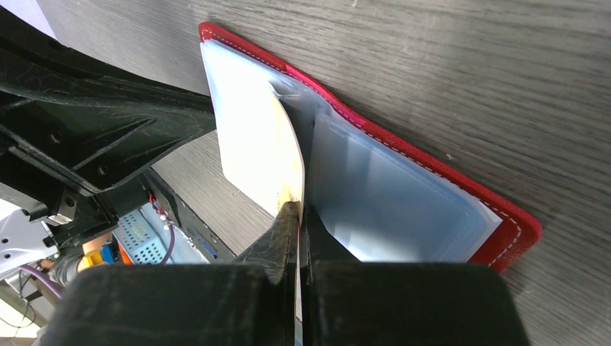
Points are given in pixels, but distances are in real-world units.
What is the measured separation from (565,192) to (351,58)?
6.9cm

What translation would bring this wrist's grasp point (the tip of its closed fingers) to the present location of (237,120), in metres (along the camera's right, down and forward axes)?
(-0.034, -0.046, 0.016)

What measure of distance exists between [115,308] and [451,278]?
0.035 metres

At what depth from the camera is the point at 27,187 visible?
154mm

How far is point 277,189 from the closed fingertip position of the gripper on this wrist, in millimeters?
28

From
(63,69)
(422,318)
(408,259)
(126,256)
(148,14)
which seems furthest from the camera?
(126,256)

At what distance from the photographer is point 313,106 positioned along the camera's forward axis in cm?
12.2

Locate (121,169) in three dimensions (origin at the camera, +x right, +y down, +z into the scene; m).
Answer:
(-0.109, -0.003, 0.181)

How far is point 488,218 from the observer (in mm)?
88

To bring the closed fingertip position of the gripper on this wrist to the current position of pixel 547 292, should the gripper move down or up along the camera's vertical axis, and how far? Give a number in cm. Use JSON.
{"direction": "down", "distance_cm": 1.8}

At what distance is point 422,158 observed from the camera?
3.85 inches

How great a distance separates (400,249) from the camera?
0.119 m

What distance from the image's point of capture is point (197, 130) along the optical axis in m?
0.181

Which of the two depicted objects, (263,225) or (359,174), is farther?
(263,225)

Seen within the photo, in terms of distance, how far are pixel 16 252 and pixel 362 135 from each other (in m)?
0.471

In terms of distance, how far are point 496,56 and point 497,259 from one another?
60 mm

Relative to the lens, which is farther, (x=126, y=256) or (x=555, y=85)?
(x=126, y=256)

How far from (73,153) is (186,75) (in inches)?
3.18

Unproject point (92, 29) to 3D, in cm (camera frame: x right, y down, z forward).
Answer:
(-22.2, -15.0, 31.9)

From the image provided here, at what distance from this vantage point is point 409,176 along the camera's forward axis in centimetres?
10.2

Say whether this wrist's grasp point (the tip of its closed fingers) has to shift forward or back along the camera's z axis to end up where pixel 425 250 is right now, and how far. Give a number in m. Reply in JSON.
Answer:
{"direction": "back", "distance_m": 0.040}

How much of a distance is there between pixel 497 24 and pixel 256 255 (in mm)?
79

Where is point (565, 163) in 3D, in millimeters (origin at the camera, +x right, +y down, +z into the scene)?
(60, -2, 72)

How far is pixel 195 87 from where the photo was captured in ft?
0.663

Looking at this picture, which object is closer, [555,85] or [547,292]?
[555,85]

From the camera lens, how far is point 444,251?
104 millimetres

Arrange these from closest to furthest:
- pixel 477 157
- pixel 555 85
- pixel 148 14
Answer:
1. pixel 555 85
2. pixel 477 157
3. pixel 148 14
